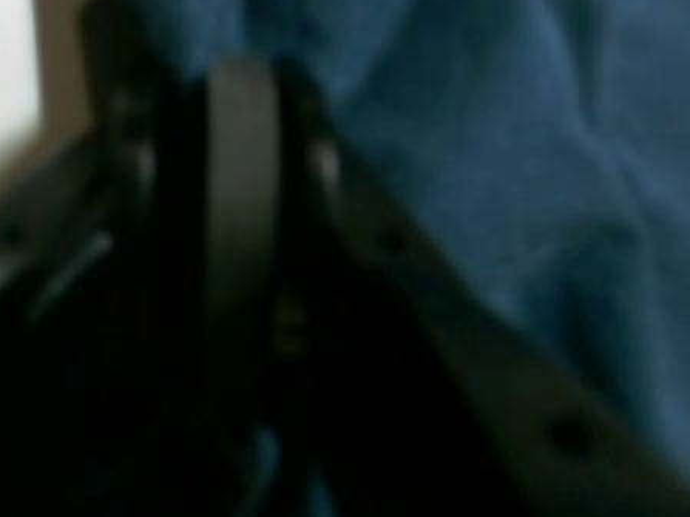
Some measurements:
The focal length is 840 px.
Q1. Need depth of the point at (500,389) from the camera. Report lengths in mm.
A1. Roughly 73 millimetres.

Q2. How far is the point at (272,260) from where the picture was taken? Report lengths in mm.
A2. Roughly 104 millimetres.

Q3. Along the viewing direction, how far away is the point at (17,236)? Report lengths in mm.
A3. Roughly 84 millimetres.

Q4. Find the distance between the point at (531,456) and the camera. Report lengths in mm.
A4. Roughly 67 millimetres.

Q5. ok so the point at (215,278) and the point at (632,394), which one is further away from the camera in this shot
A5. The point at (632,394).

Q6. I want to know how far the point at (500,389) is from the point at (17,236). Report lengths in mm.
A6. Roughly 49 millimetres.

Q7. Please report the distance between the lens and the point at (165,76). Report lengths in mm.
A7. Roughly 106 millimetres.

Q8. distance from the point at (272,260) to the point at (632,394)? Report lengths in mm.
A8. Roughly 94 millimetres.

